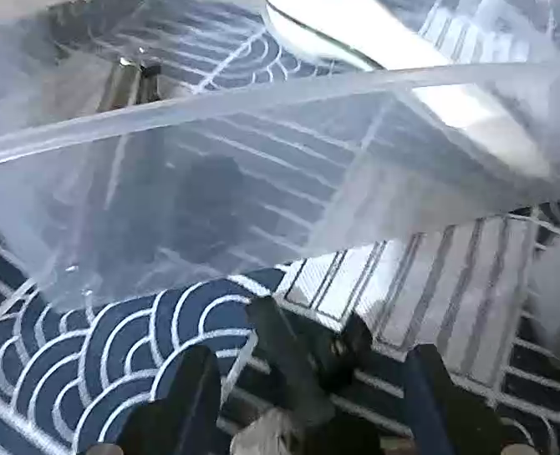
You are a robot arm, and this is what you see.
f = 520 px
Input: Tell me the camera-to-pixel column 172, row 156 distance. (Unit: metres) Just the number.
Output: 0.109
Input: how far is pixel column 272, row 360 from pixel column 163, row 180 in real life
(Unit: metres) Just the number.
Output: 0.057
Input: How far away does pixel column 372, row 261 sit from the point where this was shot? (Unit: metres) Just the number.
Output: 0.168
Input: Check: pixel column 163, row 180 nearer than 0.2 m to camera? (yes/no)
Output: yes
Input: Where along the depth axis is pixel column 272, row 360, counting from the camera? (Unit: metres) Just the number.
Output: 0.137
